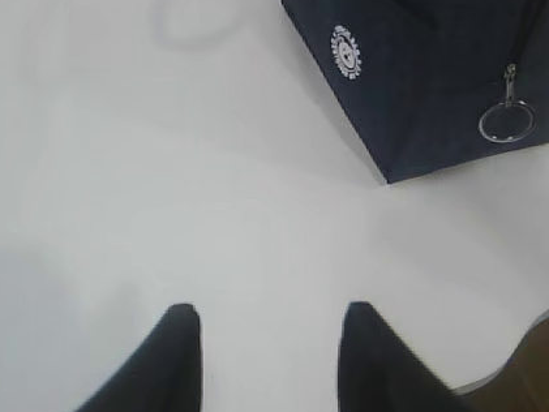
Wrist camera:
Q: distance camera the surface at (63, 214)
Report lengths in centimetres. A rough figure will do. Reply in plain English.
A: About 43 centimeters.
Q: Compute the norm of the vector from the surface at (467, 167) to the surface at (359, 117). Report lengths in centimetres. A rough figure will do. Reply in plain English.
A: Best guess: 8 centimeters.
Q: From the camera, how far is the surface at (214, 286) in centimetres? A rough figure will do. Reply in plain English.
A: Roughly 39 centimeters from the viewpoint.
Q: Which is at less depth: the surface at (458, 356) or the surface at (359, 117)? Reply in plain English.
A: That would be the surface at (458, 356).
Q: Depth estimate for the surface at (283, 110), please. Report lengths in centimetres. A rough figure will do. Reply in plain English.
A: Estimated at 47 centimeters.
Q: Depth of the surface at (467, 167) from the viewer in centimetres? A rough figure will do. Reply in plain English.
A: Around 42 centimeters.
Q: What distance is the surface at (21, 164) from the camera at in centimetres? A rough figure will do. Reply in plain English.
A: Roughly 46 centimeters.
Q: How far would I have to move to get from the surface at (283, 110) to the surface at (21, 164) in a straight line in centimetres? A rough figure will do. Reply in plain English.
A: About 19 centimeters apart.
